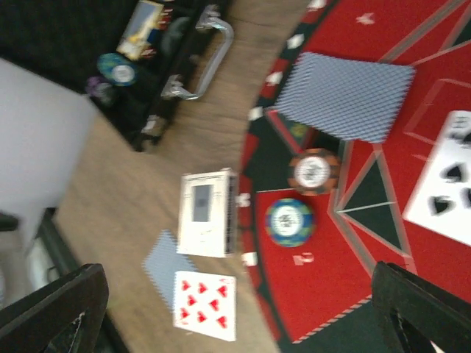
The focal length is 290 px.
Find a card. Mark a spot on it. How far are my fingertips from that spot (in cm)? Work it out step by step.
Where the fingertips would meet: pixel (238, 280), depth ≈ 9.5 cm
Card: pixel (204, 296), depth ≈ 31.2 cm
Forward = object depth − fingertip depth = 31.2 − 9.5 = 21.7 cm
Right of the fingertips ≈ -3.3 cm
Down from the fingertips ≈ 9.6 cm
Straight-line distance = √(forward² + right² + down²) = √(21.7² + (-3.3)² + 9.6²) = 24.0 cm
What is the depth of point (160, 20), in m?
0.43
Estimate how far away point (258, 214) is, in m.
0.29
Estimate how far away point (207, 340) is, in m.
0.30
